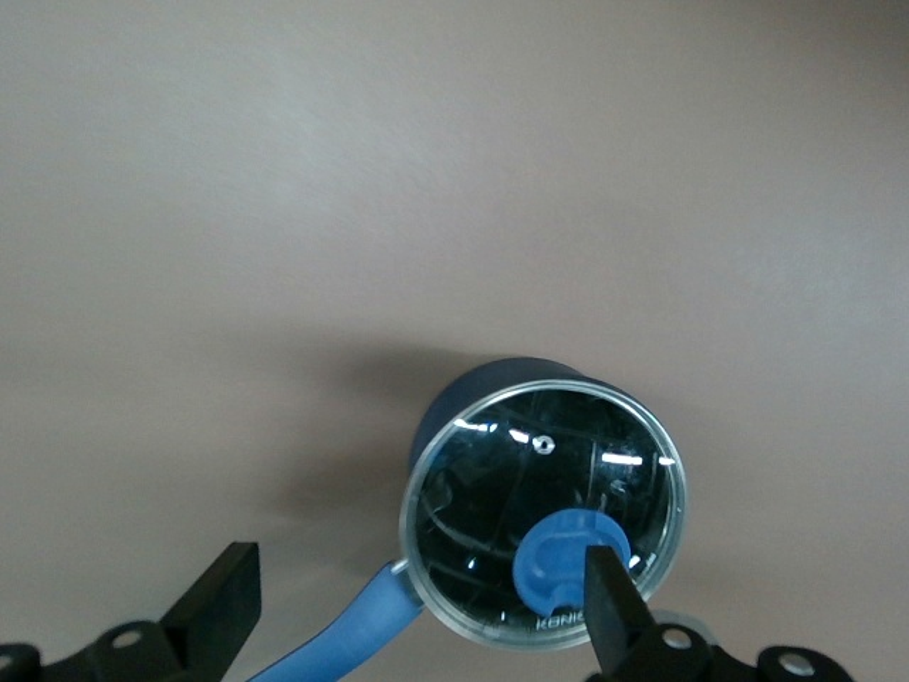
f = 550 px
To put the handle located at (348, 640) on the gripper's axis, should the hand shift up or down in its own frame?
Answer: Go down.
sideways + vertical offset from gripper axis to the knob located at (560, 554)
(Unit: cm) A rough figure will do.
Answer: Move the gripper 6 cm to the right and 5 cm down.
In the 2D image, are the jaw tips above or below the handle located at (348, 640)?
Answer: The jaw tips appear above the handle located at (348, 640) in the 2D image.
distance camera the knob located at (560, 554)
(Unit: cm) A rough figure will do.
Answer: Looks like 27 cm.
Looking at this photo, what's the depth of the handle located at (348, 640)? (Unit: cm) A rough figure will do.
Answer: Estimated at 32 cm.
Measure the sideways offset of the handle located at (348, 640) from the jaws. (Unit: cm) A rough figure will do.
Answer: It's 5 cm to the left.
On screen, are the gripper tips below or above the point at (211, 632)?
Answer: The gripper tips appear above the point at (211, 632) in the photo.
